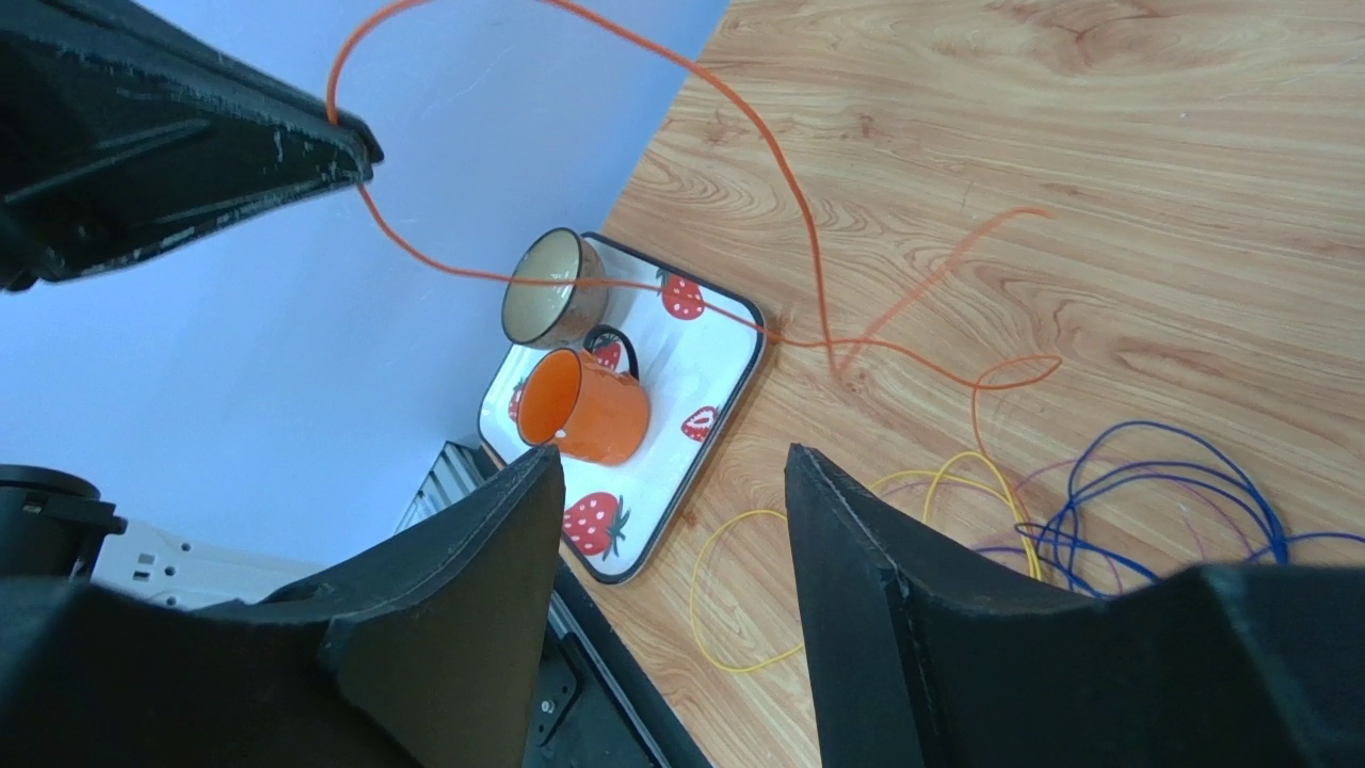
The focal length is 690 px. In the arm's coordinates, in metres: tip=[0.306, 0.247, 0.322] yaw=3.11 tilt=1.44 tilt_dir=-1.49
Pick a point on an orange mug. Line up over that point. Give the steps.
Orange mug: pixel (584, 401)
Spot straight below the gripper: (1070, 634)
Error right in the picture ≈ -0.293 m
Error up in the picture ≈ 0.205 m
Picture right, in the arm's axes = (cos(yaw), sin(yaw)) = (cos(3.11), sin(3.11)) = (-1.000, 0.032)
Picture up, in the arm's axes = (-sin(yaw), cos(yaw)) = (-0.032, -1.000)
Move = error right × picture right + error up × picture up = -0.293 × (-1.000, 0.032) + 0.205 × (-0.032, -1.000) = (0.286, -0.214) m
Target = tip + move = (0.306, 0.247) + (0.286, -0.214) = (0.592, 0.033) m
Distance to move = √(0.286² + (-0.214)²) = 0.357 m
Already lined up (within 0.02 m)? 0.357 ≥ 0.02, so no
